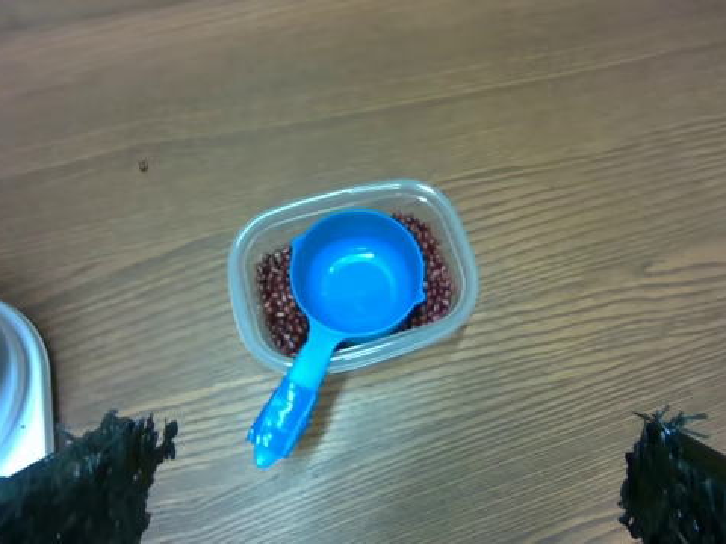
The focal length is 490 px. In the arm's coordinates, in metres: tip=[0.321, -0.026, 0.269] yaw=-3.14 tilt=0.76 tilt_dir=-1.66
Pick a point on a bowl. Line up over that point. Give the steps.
Bowl: pixel (400, 195)
Where the gripper would land: (364, 440)
Offset right in the image ≈ 0.019 m
Offset up in the image ≈ 0.165 m
Image right, in the arm's axes = (cos(yaw), sin(yaw)) = (cos(-3.14), sin(-3.14)) = (-1.000, -0.002)
Image up, in the arm's axes = (-sin(yaw), cos(yaw)) = (0.002, -1.000)
Move = offset right × image right + offset up × image up = 0.019 × (-1.000, -0.002) + 0.165 × (0.002, -1.000) = (-0.019, -0.165) m
New position = tip + move = (0.321, -0.026) + (-0.019, -0.165) = (0.302, -0.191) m
Length of the move = √((-0.019)² + (-0.165)²) = 0.166 m
Lined up already (within 0.02 m)? 0.166 ≥ 0.02, so no
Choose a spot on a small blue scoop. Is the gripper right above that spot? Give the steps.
Small blue scoop: pixel (357, 257)
Where the gripper would land: (364, 440)
Offset right in the image ≈ -0.010 m
Offset up in the image ≈ 0.129 m
Image right, in the arm's axes = (cos(yaw), sin(yaw)) = (cos(-3.14), sin(-3.14)) = (-1.000, -0.002)
Image up, in the arm's axes = (-sin(yaw), cos(yaw)) = (0.002, -1.000)
Move = offset right × image right + offset up × image up = -0.010 × (-1.000, -0.002) + 0.129 × (0.002, -1.000) = (0.010, -0.129) m
New position = tip + move = (0.321, -0.026) + (0.010, -0.129) = (0.331, -0.155) m
Length of the move = √(0.010² + (-0.129)²) = 0.129 m
Lined up (within 0.02 m)? 0.129 ≥ 0.02, so no
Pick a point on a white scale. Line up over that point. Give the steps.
White scale: pixel (11, 440)
Where the gripper would land: (364, 440)
Offset right in the image ≈ -0.230 m
Offset up in the image ≈ -0.004 m
Image right, in the arm's axes = (cos(yaw), sin(yaw)) = (cos(-3.14), sin(-3.14)) = (-1.000, -0.002)
Image up, in the arm's axes = (-sin(yaw), cos(yaw)) = (0.002, -1.000)
Move = offset right × image right + offset up × image up = -0.230 × (-1.000, -0.002) + (-0.004) × (0.002, -1.000) = (0.230, 0.004) m
New position = tip + move = (0.321, -0.026) + (0.230, 0.004) = (0.551, -0.022) m
Length of the move = √(0.230² + 0.004²) = 0.230 m
Lined up already (within 0.02 m)? 0.230 ≥ 0.02, so no
